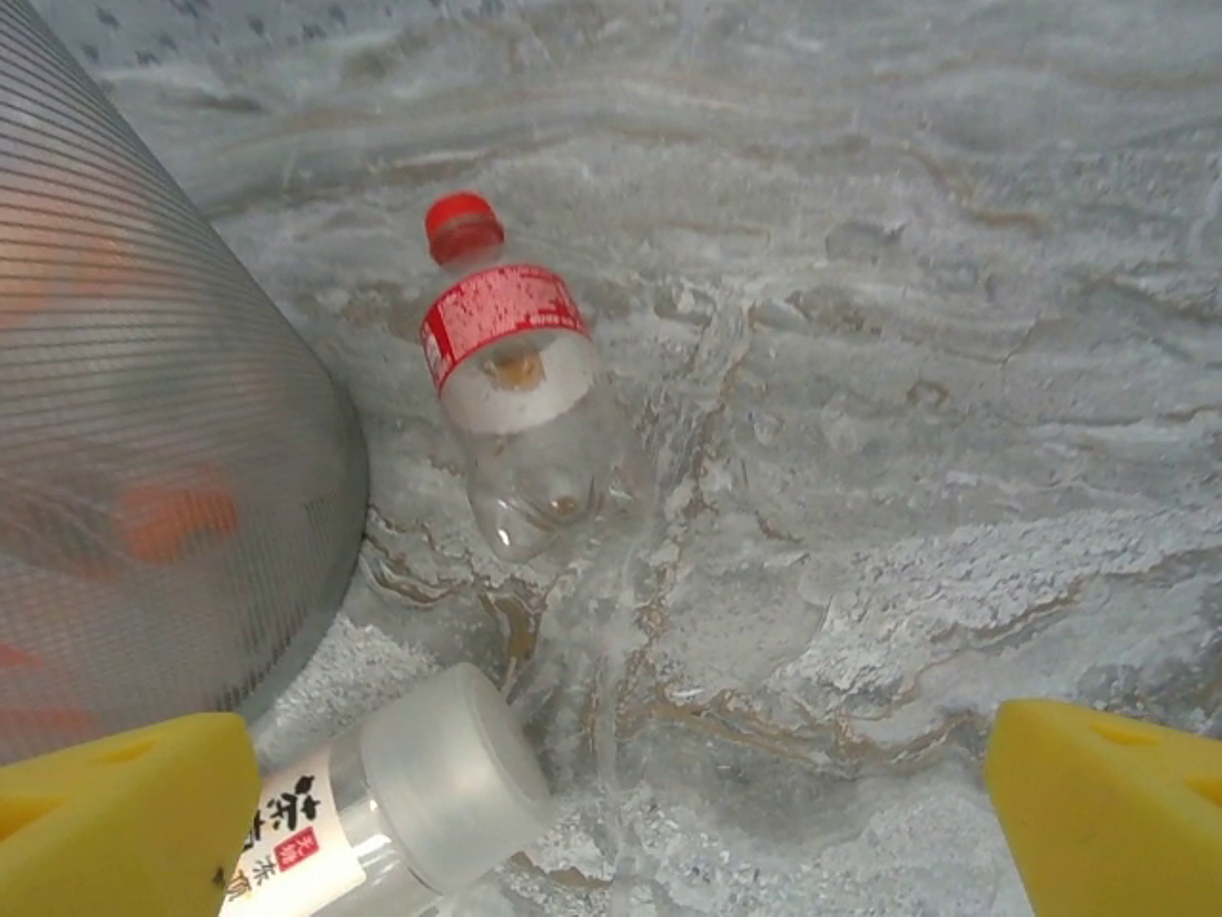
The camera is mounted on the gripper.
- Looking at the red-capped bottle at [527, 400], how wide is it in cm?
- 5.8cm
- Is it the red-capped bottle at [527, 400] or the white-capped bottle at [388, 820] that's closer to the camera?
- the white-capped bottle
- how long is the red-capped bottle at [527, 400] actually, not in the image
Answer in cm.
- 14.2cm
